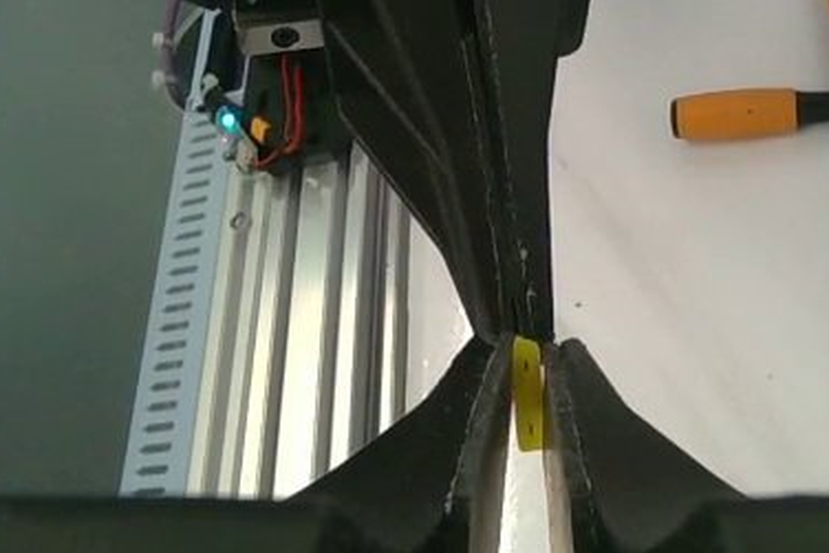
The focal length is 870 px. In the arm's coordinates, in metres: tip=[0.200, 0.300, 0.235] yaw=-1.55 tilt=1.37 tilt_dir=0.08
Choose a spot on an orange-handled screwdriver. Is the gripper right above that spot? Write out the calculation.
Orange-handled screwdriver: at (728, 113)
Spot straight below the gripper: (696, 547)
Error right in the image ≈ 0.034 m
Error up in the image ≈ 0.180 m
Image right, in the arm's axes = (cos(yaw), sin(yaw)) = (cos(-1.55), sin(-1.55)) = (0.021, -1.000)
Image up, in the arm's axes = (-sin(yaw), cos(yaw)) = (1.000, 0.021)
Move = error right × image right + error up × image up = 0.034 × (0.021, -1.000) + 0.180 × (1.000, 0.021) = (0.181, -0.030) m
Goal = tip + move = (0.200, 0.300) + (0.181, -0.030) = (0.381, 0.270) m
Length of the move = √(0.181² + (-0.030)²) = 0.183 m
Lined up (within 0.02 m)? 0.183 ≥ 0.02, so no
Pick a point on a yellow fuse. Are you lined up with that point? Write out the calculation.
Yellow fuse: at (528, 382)
Spot straight below the gripper: (696, 547)
Error right in the image ≈ 0.002 m
Error up in the image ≈ -0.004 m
Image right, in the arm's axes = (cos(yaw), sin(yaw)) = (cos(-1.55), sin(-1.55)) = (0.021, -1.000)
Image up, in the arm's axes = (-sin(yaw), cos(yaw)) = (1.000, 0.021)
Move = error right × image right + error up × image up = 0.002 × (0.021, -1.000) + (-0.004) × (1.000, 0.021) = (-0.004, -0.002) m
Goal = tip + move = (0.200, 0.300) + (-0.004, -0.002) = (0.196, 0.298) m
Length of the move = √((-0.004)² + (-0.002)²) = 0.004 m
Lined up (within 0.02 m)? 0.004 < 0.02, so yes
